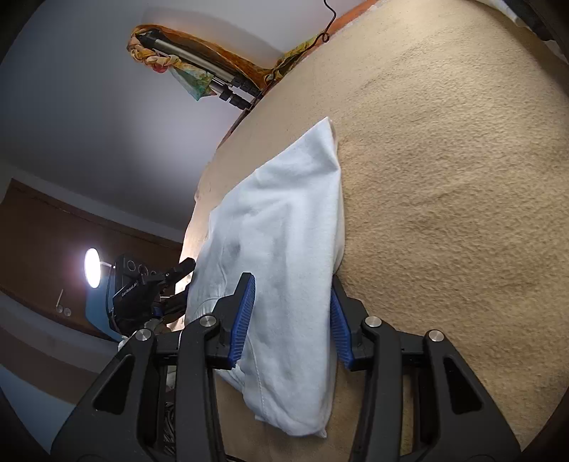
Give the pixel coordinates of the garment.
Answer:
(284, 198)

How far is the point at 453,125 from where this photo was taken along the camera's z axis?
7.9cm

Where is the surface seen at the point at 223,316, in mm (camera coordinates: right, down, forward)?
(-25, 37, 84)

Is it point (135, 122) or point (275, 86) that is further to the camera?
point (135, 122)

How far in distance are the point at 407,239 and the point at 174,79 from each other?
55.9 centimetres

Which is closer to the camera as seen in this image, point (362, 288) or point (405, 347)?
point (405, 347)

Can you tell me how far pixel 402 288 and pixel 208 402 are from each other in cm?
9.2

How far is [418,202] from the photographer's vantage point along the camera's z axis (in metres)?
0.093

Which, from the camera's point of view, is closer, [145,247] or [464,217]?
[464,217]

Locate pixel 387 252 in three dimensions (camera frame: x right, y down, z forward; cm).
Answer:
(5.4, 1.2, 10.3)

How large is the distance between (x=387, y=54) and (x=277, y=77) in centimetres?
26.5

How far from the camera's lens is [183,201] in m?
1.027

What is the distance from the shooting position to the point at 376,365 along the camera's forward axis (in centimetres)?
5.6

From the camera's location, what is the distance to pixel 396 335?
66 mm

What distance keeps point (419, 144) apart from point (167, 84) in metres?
0.561

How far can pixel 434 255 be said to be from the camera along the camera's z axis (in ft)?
0.264

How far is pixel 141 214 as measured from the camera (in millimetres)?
1238

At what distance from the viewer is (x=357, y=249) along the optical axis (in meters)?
0.118
